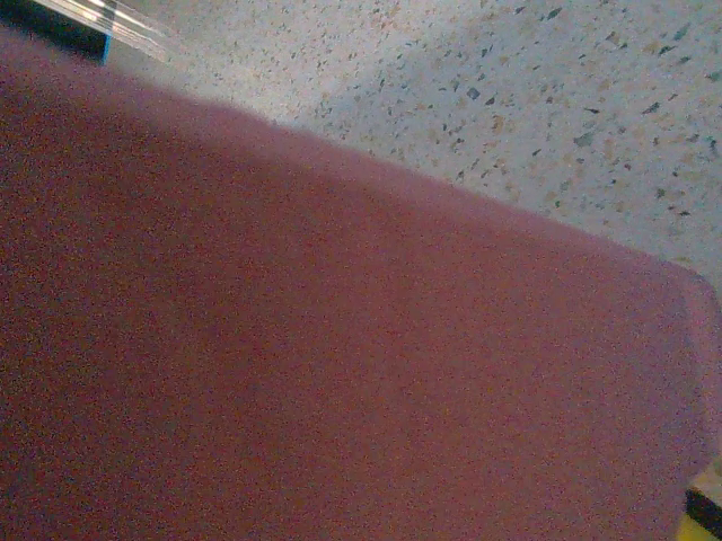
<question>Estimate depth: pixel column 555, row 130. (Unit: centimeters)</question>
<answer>11.2</answer>
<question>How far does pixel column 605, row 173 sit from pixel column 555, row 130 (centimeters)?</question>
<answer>1.8</answer>
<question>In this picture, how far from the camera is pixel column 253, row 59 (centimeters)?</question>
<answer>25.3</answer>
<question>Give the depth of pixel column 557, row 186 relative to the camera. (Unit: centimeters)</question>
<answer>10.9</answer>
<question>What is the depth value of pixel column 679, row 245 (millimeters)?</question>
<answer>89</answer>
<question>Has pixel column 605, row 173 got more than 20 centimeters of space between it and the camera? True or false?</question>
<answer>false</answer>
